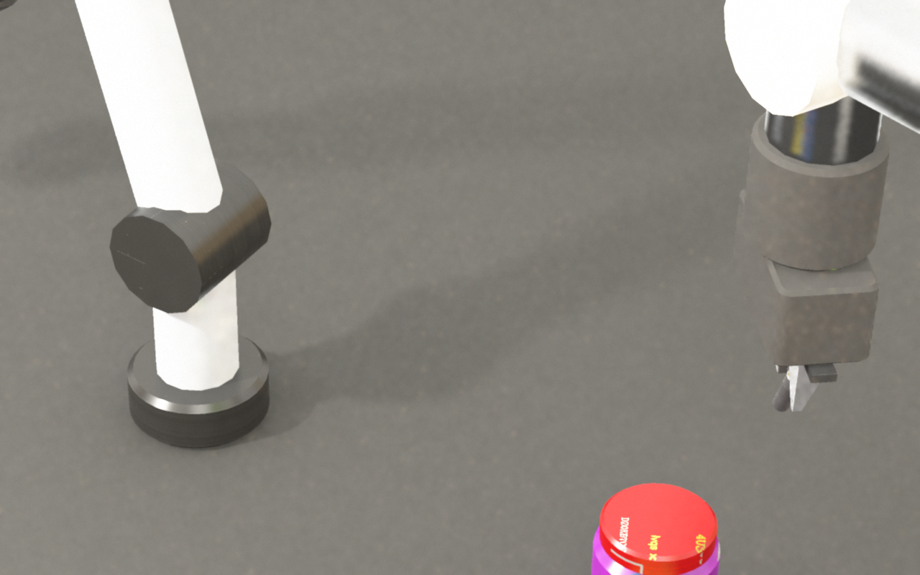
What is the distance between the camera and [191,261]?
5.135 feet

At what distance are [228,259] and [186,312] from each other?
0.159ft

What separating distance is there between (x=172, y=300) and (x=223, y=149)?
362 millimetres

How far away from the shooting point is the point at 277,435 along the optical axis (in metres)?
1.669

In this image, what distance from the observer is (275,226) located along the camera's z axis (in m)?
1.858

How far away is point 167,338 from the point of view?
1.631 m

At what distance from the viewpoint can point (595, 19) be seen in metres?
2.102

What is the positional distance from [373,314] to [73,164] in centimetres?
28.7

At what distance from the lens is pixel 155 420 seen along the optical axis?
5.404 feet

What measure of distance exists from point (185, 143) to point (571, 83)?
532 mm

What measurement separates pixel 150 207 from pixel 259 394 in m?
0.154

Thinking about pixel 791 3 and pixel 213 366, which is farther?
pixel 213 366

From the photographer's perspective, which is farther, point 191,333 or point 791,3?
point 191,333

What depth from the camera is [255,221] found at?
1.607 metres

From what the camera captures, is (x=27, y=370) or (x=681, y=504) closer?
(x=681, y=504)

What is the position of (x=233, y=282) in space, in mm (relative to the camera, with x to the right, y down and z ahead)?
(-141, -3, 1624)

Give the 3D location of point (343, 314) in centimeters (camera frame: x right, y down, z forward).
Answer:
(-7.9, 1.8, 177.4)

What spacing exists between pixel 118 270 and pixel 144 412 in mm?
102

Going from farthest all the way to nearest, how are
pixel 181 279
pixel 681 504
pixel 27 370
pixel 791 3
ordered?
pixel 27 370, pixel 181 279, pixel 681 504, pixel 791 3

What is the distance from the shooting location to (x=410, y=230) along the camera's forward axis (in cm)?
185.7

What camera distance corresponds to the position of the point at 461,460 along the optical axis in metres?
1.652

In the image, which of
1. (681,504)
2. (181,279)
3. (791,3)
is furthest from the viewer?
(181,279)

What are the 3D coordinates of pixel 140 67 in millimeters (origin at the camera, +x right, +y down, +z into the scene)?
(-187, -129, 1529)
